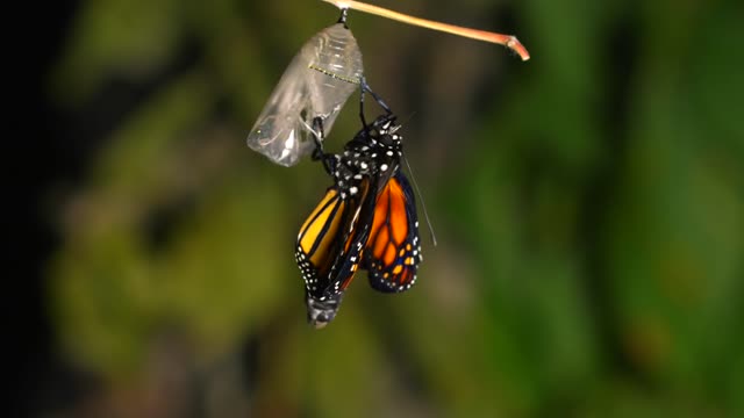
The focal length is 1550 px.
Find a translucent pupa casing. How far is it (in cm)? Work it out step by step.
Pixel: (308, 95)
Edge pixels: (267, 156), (350, 30)
Size in pixels = sqrt((350 - 267)^2 + (156 - 30)^2) = 151 px
Actual size: about 2.5 cm
Distance = focal length * actual size / size in pixels = 1550 * 2.5 / 151 = 25.7 cm
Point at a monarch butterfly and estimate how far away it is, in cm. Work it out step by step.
Pixel: (360, 221)
Edge pixels: (323, 325), (384, 102)
Size in pixels = sqrt((384 - 323)^2 + (325 - 102)^2) = 231 px
Actual size: about 4.4 cm
Distance = focal length * actual size / size in pixels = 1550 * 4.4 / 231 = 29.5 cm
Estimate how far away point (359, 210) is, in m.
0.28
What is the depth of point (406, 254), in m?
0.31
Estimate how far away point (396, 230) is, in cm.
31.5
